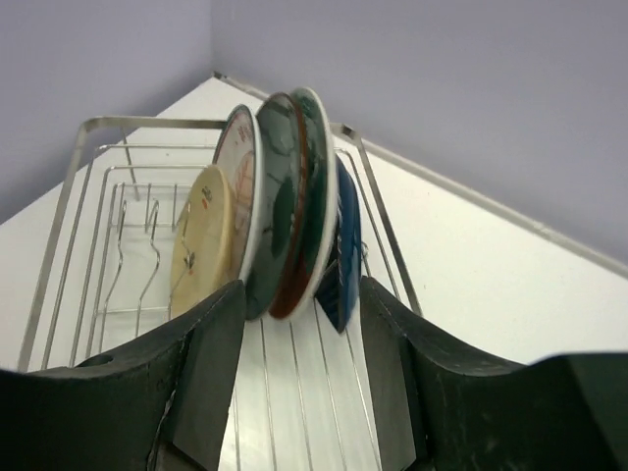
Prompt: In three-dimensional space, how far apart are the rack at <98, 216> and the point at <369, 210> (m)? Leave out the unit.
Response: 0.339

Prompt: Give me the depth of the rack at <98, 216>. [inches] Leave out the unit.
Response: 17.5

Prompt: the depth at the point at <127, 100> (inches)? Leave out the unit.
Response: 21.6

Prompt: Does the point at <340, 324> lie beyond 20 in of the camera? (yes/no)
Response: No

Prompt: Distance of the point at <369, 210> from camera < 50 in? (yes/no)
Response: Yes

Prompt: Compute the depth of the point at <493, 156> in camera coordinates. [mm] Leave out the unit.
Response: 578

